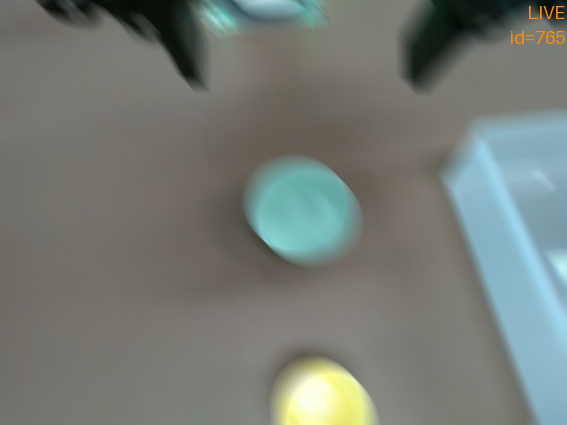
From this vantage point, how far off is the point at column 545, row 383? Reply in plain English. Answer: 32.4 cm from the camera.
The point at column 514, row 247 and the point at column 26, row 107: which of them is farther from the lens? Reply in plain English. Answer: The point at column 26, row 107 sits farther back.
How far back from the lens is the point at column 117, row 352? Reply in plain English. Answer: The depth is 37.5 cm.
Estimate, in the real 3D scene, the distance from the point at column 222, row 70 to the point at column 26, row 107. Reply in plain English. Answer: Just about 30.0 cm.
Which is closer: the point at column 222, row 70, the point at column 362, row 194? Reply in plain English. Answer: It looks like the point at column 362, row 194 is nearer.
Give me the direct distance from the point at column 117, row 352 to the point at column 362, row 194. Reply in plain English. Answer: approx 34.7 cm
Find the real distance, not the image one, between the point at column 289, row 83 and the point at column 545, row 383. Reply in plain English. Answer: 47.7 cm
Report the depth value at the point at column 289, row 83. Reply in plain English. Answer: Close to 53.0 cm.
